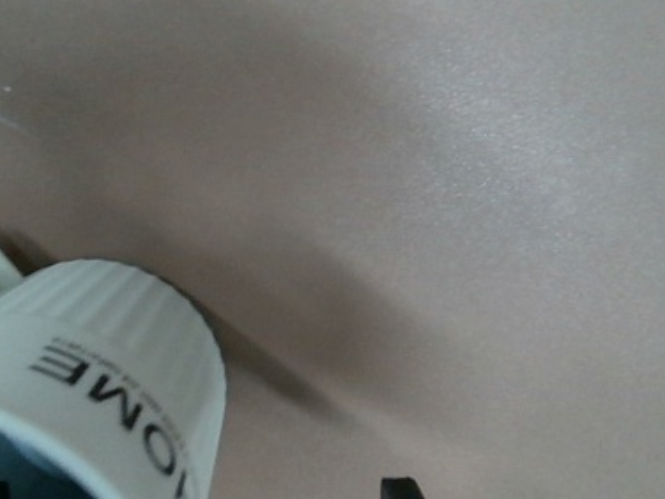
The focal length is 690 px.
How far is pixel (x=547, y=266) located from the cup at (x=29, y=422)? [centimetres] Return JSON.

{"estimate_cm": 14.2}

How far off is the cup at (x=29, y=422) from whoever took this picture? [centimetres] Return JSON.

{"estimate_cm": 10.3}

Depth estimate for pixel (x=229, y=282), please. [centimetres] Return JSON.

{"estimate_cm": 19.3}

